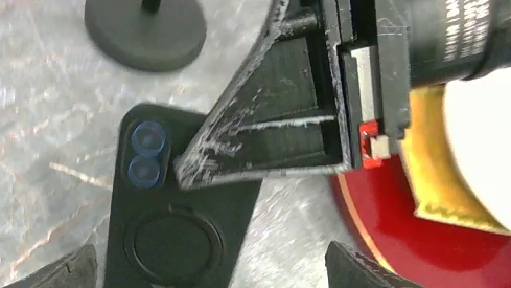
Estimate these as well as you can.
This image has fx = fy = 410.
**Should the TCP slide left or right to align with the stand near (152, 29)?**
Left, no doubt.

